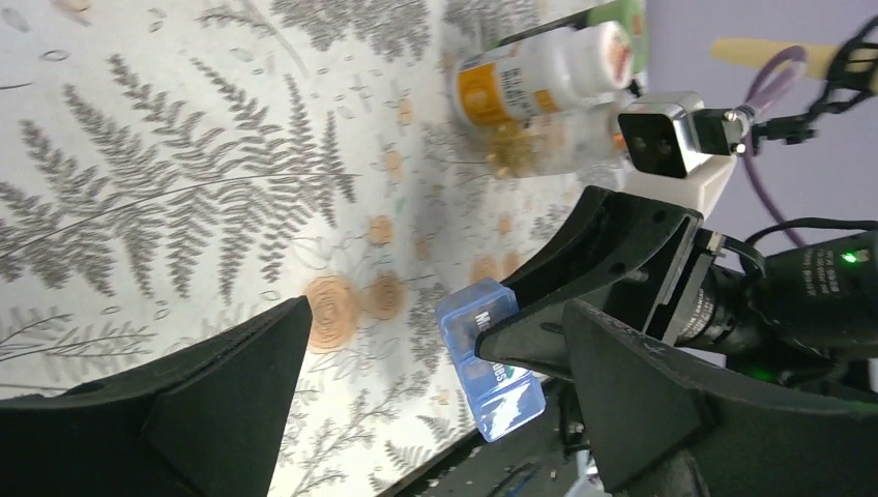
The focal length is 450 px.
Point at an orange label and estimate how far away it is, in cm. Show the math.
Location: (486, 113)
Opposite edges: (472, 69), (490, 124)
Apparent span = √((490 − 472)² + (124 − 69)²) = 58 px
Actual span ≈ 3.8 cm
Distance from the camera = focal length × actual span / apparent span = 450 × 3.8 / 58 = 29.5 cm
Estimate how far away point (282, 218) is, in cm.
21.2
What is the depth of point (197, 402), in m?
0.081
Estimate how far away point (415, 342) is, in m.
0.286
